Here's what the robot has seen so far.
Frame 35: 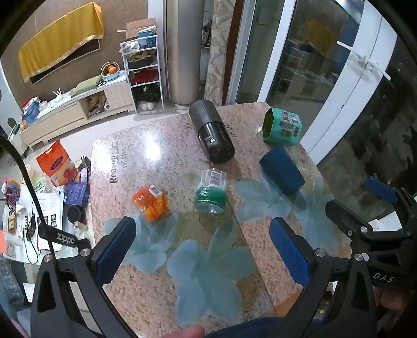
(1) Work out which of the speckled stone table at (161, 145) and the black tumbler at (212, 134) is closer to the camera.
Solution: black tumbler
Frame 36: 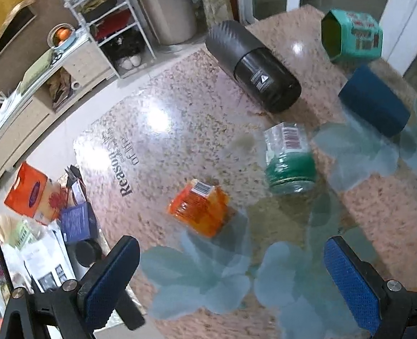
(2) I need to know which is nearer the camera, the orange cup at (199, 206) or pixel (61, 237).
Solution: orange cup at (199, 206)
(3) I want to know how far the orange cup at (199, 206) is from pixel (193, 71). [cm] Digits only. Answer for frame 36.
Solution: 27.3
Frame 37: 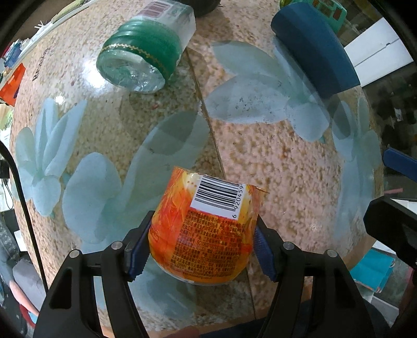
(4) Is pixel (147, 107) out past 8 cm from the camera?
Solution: Yes
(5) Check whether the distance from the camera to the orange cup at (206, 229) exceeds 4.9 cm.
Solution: Yes
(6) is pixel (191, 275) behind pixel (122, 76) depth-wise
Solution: No
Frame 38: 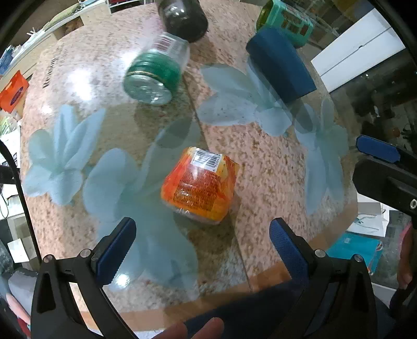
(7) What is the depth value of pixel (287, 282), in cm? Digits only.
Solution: 19.8
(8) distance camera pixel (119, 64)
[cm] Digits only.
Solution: 18.0
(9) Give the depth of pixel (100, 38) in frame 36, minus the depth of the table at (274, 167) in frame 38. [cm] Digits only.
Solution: 97.1
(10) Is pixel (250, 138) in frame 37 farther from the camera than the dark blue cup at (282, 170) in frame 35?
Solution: No
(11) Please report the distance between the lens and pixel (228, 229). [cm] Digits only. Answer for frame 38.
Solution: 19.1
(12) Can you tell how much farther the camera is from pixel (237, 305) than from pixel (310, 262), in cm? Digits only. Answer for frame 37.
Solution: 7.1
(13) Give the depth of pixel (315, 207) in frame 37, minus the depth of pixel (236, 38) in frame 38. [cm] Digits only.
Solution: -7.9
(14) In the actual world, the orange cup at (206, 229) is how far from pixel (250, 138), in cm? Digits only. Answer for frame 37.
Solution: 9.6
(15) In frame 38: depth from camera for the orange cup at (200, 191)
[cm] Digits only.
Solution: 12.3
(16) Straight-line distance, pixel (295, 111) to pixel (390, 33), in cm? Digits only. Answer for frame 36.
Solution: 63.9
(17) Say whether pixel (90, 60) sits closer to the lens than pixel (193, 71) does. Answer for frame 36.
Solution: No
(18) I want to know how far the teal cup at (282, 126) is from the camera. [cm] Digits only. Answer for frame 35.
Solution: 38.4
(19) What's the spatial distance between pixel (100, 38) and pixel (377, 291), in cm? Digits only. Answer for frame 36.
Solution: 167.6
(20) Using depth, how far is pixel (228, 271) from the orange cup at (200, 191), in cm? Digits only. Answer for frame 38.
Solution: 13.9
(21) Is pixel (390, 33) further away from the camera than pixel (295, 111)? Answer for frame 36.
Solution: Yes
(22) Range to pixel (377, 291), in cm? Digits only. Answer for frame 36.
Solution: 5.4
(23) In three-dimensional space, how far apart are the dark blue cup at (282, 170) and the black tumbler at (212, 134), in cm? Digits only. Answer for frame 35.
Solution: 18.8
